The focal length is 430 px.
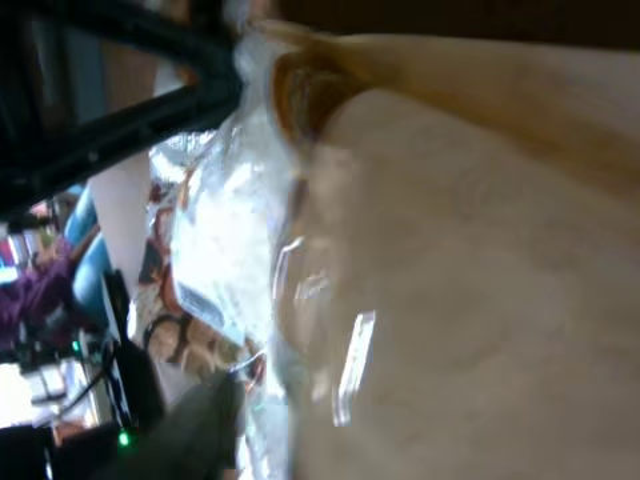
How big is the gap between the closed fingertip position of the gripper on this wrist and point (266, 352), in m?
0.017

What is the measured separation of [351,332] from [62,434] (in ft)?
1.366

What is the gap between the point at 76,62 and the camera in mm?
352

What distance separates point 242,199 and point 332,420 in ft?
0.186

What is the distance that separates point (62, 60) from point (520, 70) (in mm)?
385

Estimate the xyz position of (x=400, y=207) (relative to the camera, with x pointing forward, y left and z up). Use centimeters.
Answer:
(8.3, -1.5, 0.6)

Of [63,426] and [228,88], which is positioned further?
[63,426]

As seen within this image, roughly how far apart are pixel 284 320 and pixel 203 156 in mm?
54

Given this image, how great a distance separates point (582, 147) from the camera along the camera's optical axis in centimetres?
6.5

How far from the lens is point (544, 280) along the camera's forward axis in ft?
0.218

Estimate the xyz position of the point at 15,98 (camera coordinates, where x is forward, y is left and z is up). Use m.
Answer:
(0.108, 0.079, 0.037)

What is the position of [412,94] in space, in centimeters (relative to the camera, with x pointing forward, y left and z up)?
(8.8, -1.9, 3.0)

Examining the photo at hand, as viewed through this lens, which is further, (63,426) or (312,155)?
(63,426)

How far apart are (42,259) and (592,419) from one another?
75.62 inches

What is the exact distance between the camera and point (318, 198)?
0.308 feet

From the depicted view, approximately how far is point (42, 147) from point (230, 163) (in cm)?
5.5

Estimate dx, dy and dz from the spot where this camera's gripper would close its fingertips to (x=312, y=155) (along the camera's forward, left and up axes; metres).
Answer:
(0.002, -0.002, 0.053)

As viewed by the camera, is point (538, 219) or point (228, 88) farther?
point (228, 88)

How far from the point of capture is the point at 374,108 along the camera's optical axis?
0.296 ft

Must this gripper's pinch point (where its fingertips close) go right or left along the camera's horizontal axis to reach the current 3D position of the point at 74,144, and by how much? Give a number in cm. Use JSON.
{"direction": "left", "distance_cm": 6.6}

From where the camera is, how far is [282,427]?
103 mm

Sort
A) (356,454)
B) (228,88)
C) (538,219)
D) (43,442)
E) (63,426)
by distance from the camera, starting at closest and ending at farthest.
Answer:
(538,219) < (356,454) < (228,88) < (43,442) < (63,426)

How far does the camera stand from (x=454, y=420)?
0.242 feet

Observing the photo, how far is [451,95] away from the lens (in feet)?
0.268

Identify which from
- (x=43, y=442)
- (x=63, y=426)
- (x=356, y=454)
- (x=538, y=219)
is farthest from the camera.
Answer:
(x=63, y=426)

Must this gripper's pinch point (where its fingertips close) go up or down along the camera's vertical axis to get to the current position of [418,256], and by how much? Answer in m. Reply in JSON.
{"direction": "up", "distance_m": 0.032}

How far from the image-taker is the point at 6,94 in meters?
0.105
